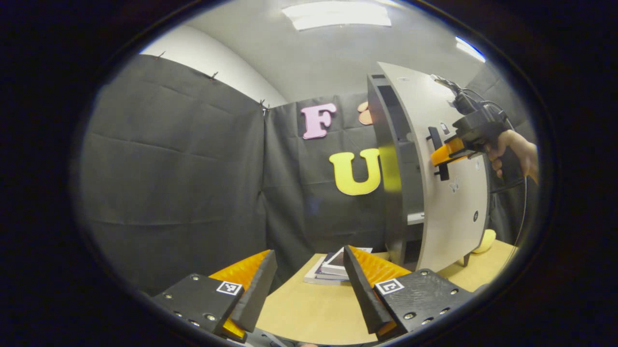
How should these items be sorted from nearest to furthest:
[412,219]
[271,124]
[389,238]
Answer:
1. [412,219]
2. [389,238]
3. [271,124]

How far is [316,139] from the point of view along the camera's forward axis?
44.63 inches

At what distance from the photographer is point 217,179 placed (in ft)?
2.499

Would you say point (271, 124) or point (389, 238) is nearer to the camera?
point (389, 238)

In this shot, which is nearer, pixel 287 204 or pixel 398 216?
pixel 398 216

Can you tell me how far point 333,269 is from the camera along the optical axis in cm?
51.7

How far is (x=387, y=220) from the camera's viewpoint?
2.145 ft

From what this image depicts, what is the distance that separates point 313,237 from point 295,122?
1035 mm

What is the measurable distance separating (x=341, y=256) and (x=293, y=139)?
3.218 feet

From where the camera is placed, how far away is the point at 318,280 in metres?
0.530

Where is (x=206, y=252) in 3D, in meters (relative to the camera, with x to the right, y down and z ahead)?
(-0.520, 0.452, 0.564)

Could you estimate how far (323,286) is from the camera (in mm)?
518

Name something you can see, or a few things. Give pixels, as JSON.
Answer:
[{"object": "wooden table", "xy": [309, 308]}, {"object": "grey cabinet", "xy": [389, 191]}, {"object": "black vertical handle", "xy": [437, 144]}]

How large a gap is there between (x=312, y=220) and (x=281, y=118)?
3.231ft

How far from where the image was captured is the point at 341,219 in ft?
3.189

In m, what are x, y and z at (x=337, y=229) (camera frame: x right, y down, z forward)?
(0.197, 0.417, 0.972)

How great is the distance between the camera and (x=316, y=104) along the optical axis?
1.213m

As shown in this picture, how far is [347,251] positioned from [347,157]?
37.31 inches
